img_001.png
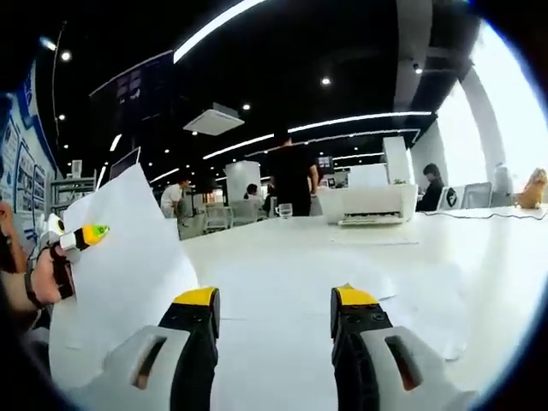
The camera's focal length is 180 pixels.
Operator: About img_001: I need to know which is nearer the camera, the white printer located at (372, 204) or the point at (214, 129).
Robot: The nearer one is the white printer located at (372, 204).
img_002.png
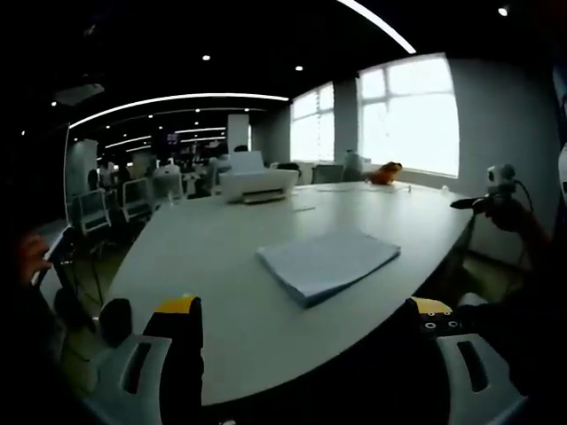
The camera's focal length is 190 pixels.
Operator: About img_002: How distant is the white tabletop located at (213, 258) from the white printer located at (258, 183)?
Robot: Roughly 636 mm.
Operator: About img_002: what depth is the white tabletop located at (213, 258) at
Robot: Looks like 409 mm.
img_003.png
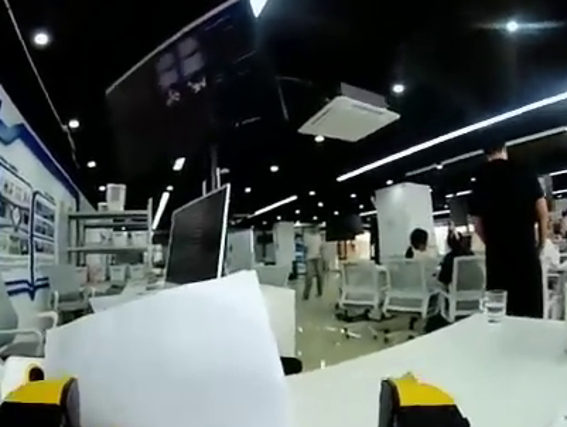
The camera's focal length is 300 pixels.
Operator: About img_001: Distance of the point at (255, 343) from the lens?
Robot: Maybe 123 mm.
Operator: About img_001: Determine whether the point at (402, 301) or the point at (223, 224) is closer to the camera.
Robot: Should be the point at (402, 301).
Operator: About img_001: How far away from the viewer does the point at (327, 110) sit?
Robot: 3511 mm from the camera.
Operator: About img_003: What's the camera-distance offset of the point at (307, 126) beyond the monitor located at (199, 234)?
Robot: About 2719 mm further away.
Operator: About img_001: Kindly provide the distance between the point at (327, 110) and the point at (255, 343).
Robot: The distance is about 4272 mm.
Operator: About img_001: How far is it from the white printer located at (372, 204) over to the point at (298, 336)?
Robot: Just about 649 mm.
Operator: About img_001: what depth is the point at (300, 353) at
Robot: 108 mm from the camera.
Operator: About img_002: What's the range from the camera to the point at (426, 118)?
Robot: 1687 mm, roughly.
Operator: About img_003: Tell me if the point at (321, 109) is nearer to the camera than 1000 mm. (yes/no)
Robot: No.
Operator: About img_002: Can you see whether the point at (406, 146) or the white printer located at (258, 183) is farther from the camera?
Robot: The point at (406, 146) is the farther one.
